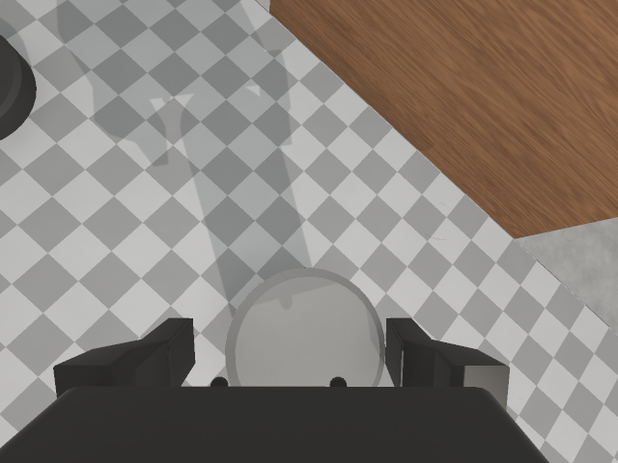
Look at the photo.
Query: Guess how far the can at (305, 334) is from the lens.
[a] 8.1 inches [b] 3.6 inches [c] 2.4 inches [d] 5.4 inches
Result: [d] 5.4 inches
Query: what depth is pixel (595, 285) at
[a] 19.8 inches [b] 40.4 inches [c] 57.7 inches [d] 28.3 inches
Result: [b] 40.4 inches
Query: Has pixel (101, 89) got more than 5 inches of space between it and the camera?
[a] No [b] Yes
Result: [b] Yes
Query: From the camera, how far is pixel (180, 69)?
[a] 25.6 inches [b] 16.7 inches [c] 10.9 inches
Result: [c] 10.9 inches
Query: At what distance from the camera does pixel (604, 346) appear?
[a] 11.6 inches [b] 5.8 inches [c] 2.9 inches [d] 23.3 inches
Result: [a] 11.6 inches
